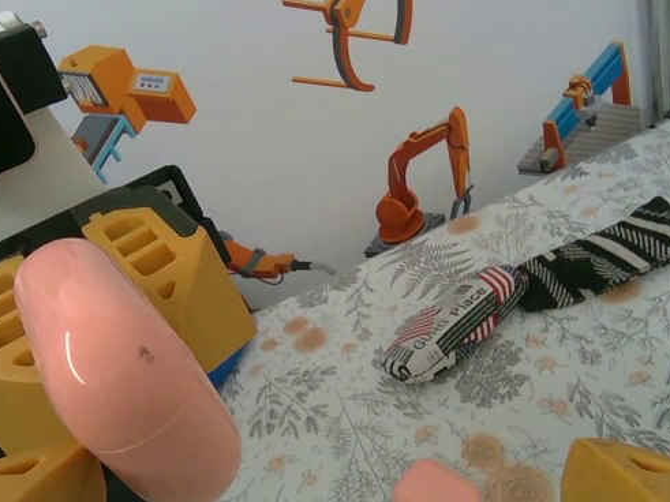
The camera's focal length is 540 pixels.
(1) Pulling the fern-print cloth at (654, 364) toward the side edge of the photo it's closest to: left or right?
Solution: right
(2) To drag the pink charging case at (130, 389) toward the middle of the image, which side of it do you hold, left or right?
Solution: right
